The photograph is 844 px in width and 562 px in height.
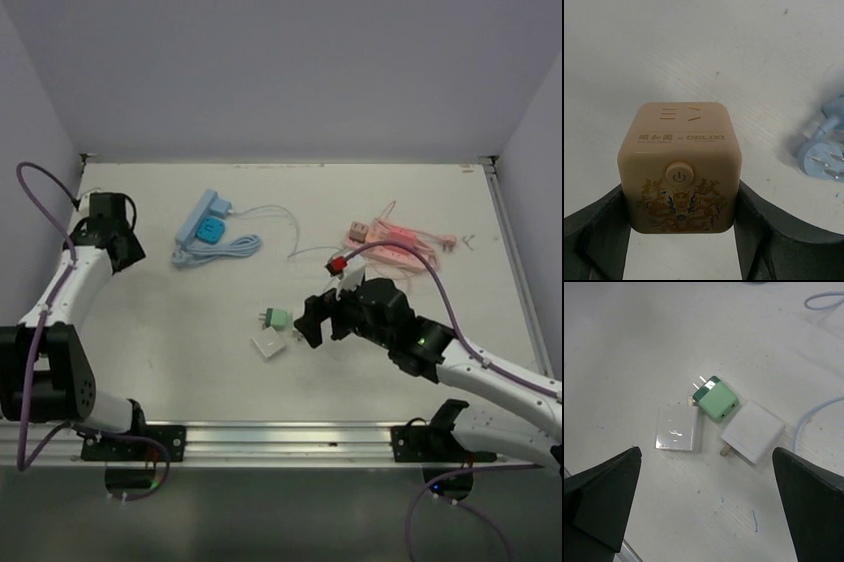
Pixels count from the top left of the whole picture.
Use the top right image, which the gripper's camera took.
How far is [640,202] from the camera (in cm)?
11.0

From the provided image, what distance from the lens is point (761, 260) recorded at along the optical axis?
0.274ft

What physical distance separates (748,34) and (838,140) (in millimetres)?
145

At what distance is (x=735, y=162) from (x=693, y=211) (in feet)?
0.108

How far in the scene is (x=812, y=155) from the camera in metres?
0.215

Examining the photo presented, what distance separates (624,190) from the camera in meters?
0.110

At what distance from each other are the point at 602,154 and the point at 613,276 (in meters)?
0.173

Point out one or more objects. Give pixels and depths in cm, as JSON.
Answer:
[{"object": "beige cube socket", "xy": [679, 167], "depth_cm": 10.0}]

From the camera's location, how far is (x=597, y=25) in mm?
237

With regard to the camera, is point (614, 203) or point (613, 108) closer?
point (614, 203)

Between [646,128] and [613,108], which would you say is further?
[613,108]

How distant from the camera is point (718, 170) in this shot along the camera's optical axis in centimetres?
10.4

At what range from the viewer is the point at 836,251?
45mm

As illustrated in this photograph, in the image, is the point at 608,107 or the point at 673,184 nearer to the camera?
the point at 673,184

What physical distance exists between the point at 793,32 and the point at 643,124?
0.200 m

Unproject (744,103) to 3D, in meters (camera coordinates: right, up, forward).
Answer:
(0.041, 0.038, 0.249)

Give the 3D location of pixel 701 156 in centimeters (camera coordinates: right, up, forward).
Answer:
(-0.1, -0.7, 10.1)

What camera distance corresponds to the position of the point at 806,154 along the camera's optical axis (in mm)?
216
